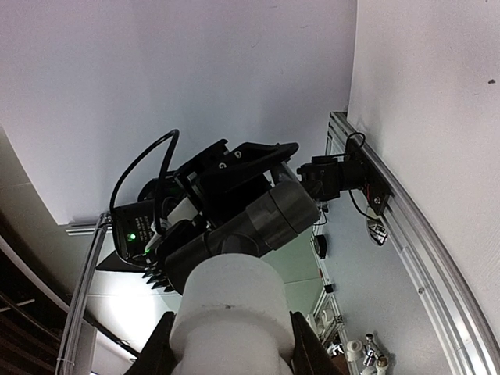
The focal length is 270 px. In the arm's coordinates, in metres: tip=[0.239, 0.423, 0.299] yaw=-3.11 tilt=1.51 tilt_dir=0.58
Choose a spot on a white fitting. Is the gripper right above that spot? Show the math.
White fitting: at (230, 312)
Spot straight below the gripper: right of the picture
Error right in the picture ≈ -0.001 m
Error up in the picture ≈ 0.025 m
Picture right, in the arm's axes = (cos(yaw), sin(yaw)) = (cos(-3.11), sin(-3.11)) = (-1.000, -0.032)
Picture up, in the arm's axes = (-sin(yaw), cos(yaw)) = (0.032, -1.000)
Move = error right × picture right + error up × picture up = -0.001 × (-1.000, -0.032) + 0.025 × (0.032, -1.000) = (0.002, -0.025) m
New position = tip + move = (0.239, 0.423) + (0.002, -0.025) = (0.241, 0.398) m
Distance to move = √(0.002² + (-0.025)²) = 0.025 m
Lined up (within 0.02 m)? 0.025 ≥ 0.02, so no
